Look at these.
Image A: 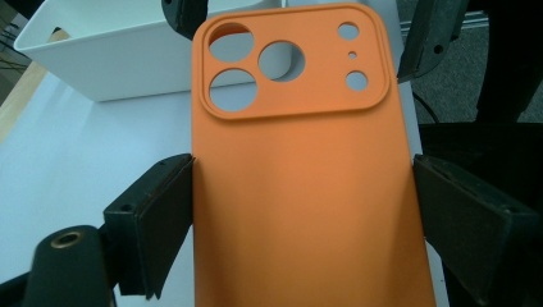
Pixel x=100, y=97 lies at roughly 0.335 m from the camera.
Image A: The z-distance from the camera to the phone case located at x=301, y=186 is 0.084 m.
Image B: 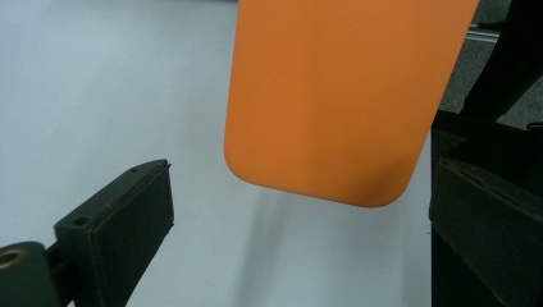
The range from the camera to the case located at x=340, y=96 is 0.090 m.
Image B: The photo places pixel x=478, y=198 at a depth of 0.074 m.
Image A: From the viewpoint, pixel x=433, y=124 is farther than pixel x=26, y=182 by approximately 0.088 m.
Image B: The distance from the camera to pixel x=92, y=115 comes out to 0.222 m.
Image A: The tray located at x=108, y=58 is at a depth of 0.274 m.
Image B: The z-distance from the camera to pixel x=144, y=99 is 0.227 m.
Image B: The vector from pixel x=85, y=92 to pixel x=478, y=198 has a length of 0.272 m.
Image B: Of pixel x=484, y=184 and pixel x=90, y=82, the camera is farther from pixel x=90, y=82.
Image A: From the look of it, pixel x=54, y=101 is 0.377 m from the camera.
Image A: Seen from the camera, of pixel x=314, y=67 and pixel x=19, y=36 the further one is pixel x=19, y=36.
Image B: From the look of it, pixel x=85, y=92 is 0.232 m from the camera.
